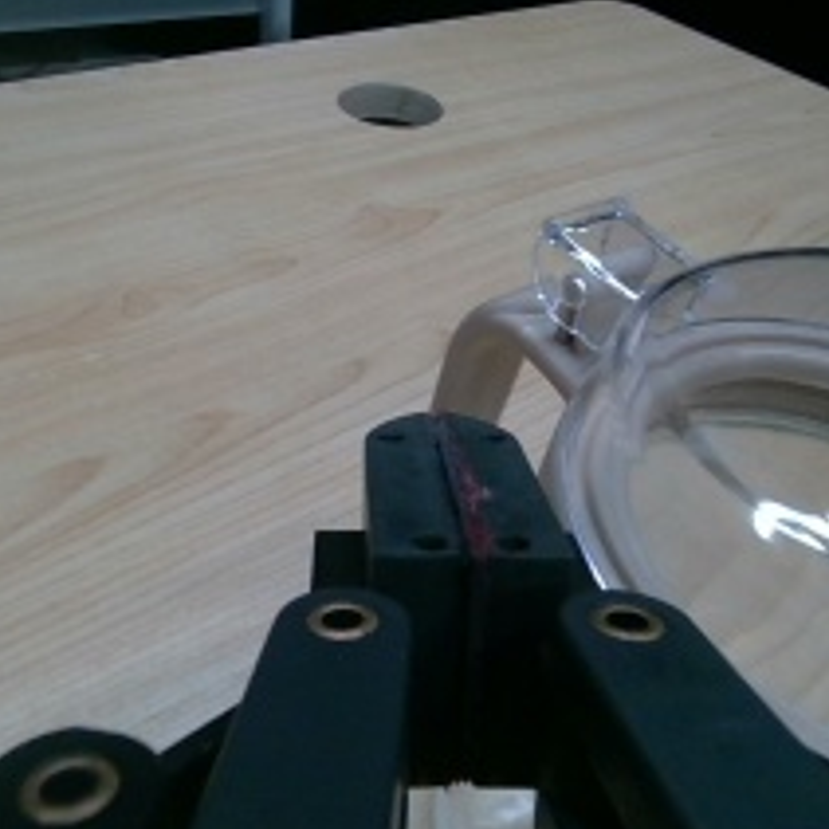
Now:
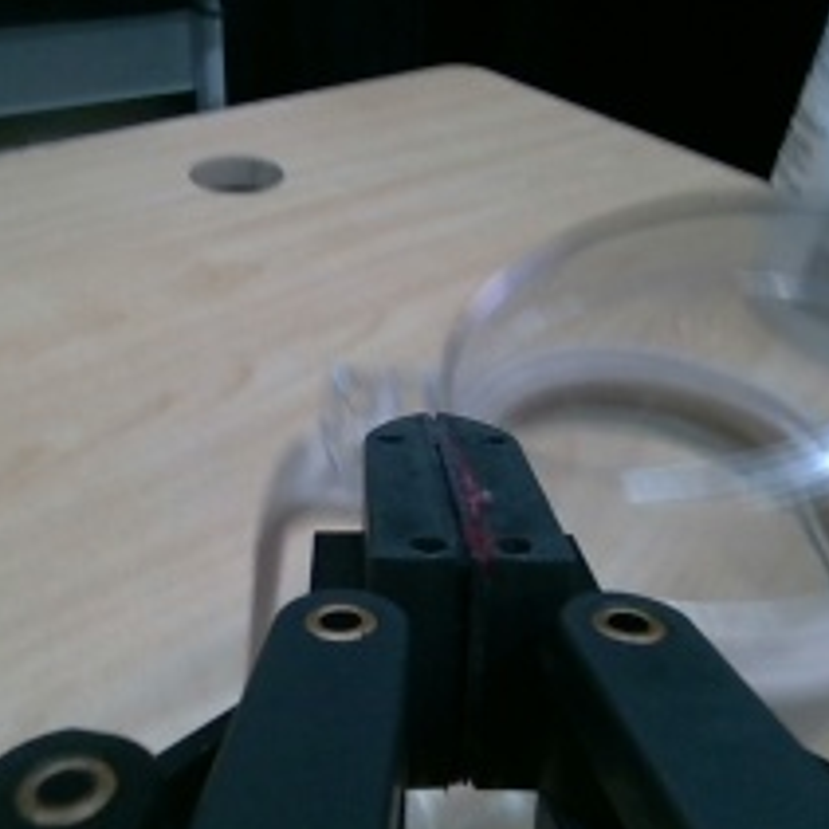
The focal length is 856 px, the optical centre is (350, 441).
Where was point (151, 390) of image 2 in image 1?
[342, 353]
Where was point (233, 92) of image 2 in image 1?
[299, 18]
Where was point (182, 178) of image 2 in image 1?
[332, 105]
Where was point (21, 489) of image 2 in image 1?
[212, 464]
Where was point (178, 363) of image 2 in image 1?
[366, 321]
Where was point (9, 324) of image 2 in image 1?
[167, 262]
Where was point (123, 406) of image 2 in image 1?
[313, 370]
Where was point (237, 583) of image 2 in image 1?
hidden
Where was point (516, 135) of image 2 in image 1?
[687, 80]
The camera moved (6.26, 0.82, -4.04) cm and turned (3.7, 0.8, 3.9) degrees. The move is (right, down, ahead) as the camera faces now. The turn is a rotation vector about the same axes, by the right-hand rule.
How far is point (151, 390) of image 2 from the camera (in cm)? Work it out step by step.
In image 1: (342, 353)
Lens distortion: small
Corrected for the turn = (342, 353) rotated by (-3.7, -0.8, -3.9) degrees = (326, 410)
Parallax in x = 326 - 151 = 175 px
Pixels from centre = 326 - 350 = -24 px
Depth = (focal length * move right - pixels from centre * move ahead) / parallax = (856 * 6.26 - (-24) * (-4.04)) / 175 = (5358.56 - 96.96) / 175 = 5261.6 / 175 = 30.1 cm
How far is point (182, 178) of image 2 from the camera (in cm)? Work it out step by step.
In image 1: (332, 105)
Lens distortion: small
Corrected for the turn = (332, 105) rotated by (-3.7, -0.8, -3.9) degrees = (300, 169)
Parallax in x = 300 - 182 = 118 px
Pixels from centre = 300 - 350 = -50 px
Depth = (focal length * move right - pixels from centre * move ahead) / parallax = (856 * 6.26 - (-50) * (-4.04)) / 118 = (5358.56 - 202) / 118 = 5156.56 / 118 = 43.7 cm
